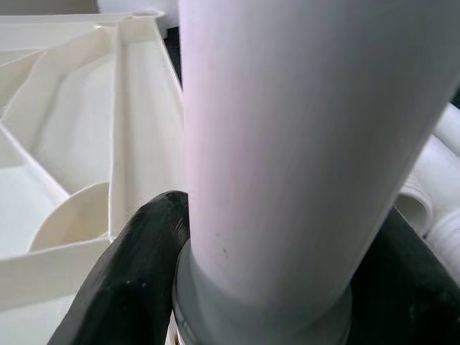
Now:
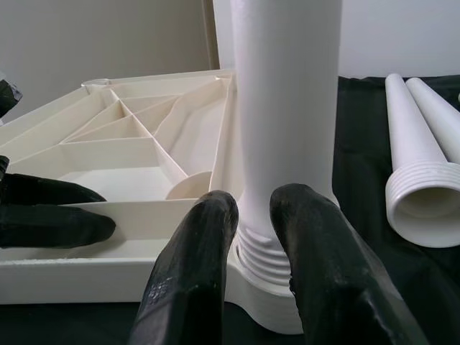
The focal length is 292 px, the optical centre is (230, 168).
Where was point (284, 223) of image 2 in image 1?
on the gripper
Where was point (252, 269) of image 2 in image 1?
out of view
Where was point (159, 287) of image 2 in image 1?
on the gripper
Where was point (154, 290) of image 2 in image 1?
on the gripper
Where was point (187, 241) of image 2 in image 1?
on the gripper
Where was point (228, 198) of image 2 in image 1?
on the gripper
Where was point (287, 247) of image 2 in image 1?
on the gripper
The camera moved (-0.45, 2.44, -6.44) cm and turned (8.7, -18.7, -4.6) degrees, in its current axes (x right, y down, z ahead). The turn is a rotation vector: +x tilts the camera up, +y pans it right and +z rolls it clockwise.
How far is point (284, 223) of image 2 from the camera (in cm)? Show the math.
Match in image 1: it moves with the camera, so can't triangulate
Depth: about 8.6 cm
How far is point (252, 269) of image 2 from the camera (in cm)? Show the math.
Match in image 1: out of view, so can't triangulate
Depth: about 12.6 cm
